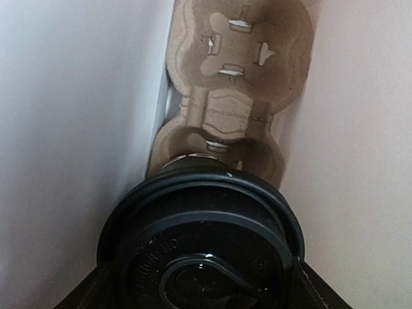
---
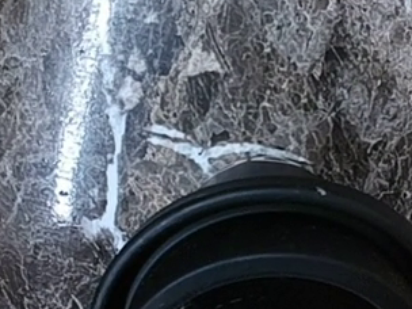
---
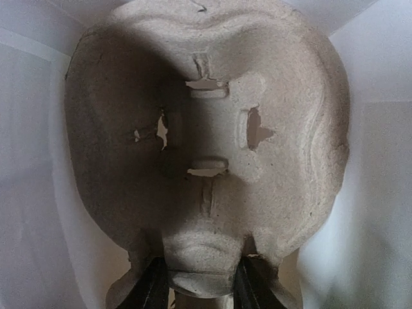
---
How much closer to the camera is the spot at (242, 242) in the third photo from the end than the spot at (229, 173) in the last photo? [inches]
0.8 inches
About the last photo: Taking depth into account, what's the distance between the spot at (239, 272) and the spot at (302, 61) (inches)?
3.2 inches
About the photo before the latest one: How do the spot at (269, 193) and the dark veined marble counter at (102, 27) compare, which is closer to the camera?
The spot at (269, 193)
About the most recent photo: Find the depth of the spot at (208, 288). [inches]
3.3 inches
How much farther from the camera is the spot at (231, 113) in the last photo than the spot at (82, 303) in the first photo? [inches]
1.3 inches
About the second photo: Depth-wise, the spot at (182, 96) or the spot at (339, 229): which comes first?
The spot at (339, 229)
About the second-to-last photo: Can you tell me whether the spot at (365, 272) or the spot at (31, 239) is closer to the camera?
The spot at (365, 272)
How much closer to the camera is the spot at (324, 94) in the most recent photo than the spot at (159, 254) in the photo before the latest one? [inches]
1.2 inches
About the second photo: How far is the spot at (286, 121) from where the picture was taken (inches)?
7.8 inches
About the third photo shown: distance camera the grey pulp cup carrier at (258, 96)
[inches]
3.5 inches
